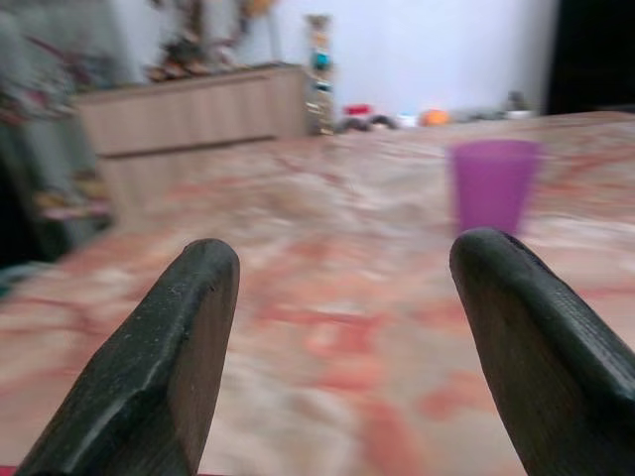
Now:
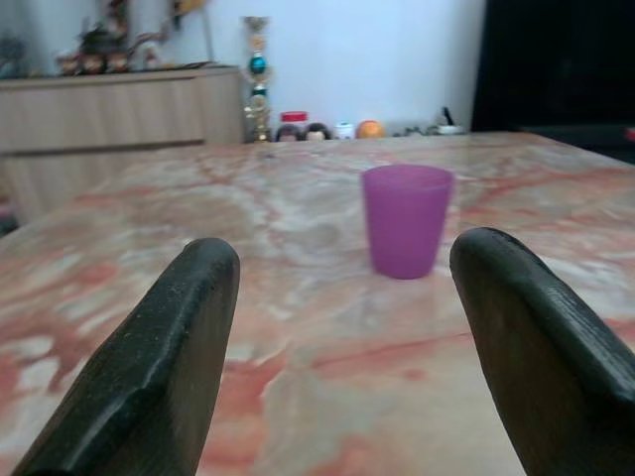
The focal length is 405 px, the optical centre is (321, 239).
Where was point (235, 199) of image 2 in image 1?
[315, 185]
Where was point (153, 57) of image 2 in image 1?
[225, 60]
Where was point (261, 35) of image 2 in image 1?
[323, 32]
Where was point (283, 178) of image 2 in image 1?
[357, 165]
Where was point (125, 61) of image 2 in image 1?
[202, 66]
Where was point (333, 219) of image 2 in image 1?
[412, 198]
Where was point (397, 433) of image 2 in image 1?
hidden
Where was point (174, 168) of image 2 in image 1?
[252, 160]
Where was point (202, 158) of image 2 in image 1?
[276, 151]
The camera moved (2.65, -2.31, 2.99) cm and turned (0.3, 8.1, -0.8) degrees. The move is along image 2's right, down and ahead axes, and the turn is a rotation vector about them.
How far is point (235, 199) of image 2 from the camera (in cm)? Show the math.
Same point in image 1: (315, 185)
Lens distortion: small
Without the rotation = (315, 185) rotated by (-0.3, -8.1, 0.8) degrees = (258, 186)
Shift in x = 258 − 235 = 23 px
Pixels from centre = 258 − 321 = -63 px
Depth = (focal length × move right − pixels from centre × move ahead) / shift = (405 × 2.65 − (-63) × 2.99) / 23 = (1073.25 − (-188.37)) / 23 = 1261.62 / 23 = 54.9 cm
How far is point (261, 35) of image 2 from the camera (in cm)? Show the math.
Same point in image 1: (323, 32)
Lens distortion: small
Without the rotation = (323, 32) rotated by (-0.3, -8.1, 0.8) degrees = (268, 33)
Shift in x = 268 − 261 = 7 px, too small to triangulate
Estimated depth ≈ 146.8 cm
